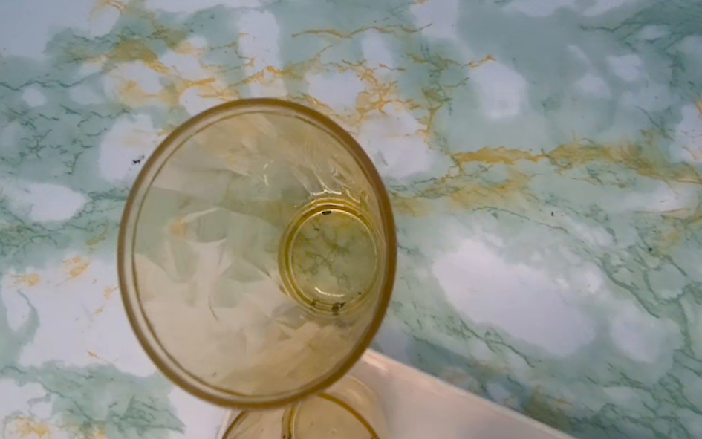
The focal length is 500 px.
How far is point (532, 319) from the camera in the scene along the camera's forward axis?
0.265 metres

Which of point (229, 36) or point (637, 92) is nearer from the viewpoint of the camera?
point (637, 92)

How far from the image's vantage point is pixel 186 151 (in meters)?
0.153

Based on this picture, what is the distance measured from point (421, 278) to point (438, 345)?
0.034 metres

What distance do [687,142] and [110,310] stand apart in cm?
33.1

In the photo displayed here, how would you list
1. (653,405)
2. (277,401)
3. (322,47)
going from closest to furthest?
(277,401)
(653,405)
(322,47)

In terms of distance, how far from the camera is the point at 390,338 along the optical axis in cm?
27.4

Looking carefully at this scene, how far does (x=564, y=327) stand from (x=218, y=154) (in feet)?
0.647

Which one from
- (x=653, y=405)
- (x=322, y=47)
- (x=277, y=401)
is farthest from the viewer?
(x=322, y=47)

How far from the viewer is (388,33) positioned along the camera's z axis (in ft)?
0.940

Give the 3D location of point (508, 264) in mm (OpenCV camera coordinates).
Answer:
(83, 22, 268)

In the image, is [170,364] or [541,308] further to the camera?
[541,308]

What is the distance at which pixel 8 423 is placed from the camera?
11.87 inches

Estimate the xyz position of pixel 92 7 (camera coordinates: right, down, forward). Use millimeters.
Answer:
(-168, -129, 315)

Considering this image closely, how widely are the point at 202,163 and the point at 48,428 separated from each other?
0.235 meters

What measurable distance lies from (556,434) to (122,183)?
27.2 centimetres

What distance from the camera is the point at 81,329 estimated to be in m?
0.300

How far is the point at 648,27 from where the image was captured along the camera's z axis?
0.877ft

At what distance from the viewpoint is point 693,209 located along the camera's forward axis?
258 millimetres

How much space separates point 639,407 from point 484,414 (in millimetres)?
74

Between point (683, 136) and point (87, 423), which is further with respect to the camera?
point (87, 423)

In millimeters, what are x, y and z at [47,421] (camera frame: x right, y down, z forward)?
(-182, 113, 298)

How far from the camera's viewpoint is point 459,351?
0.268 metres
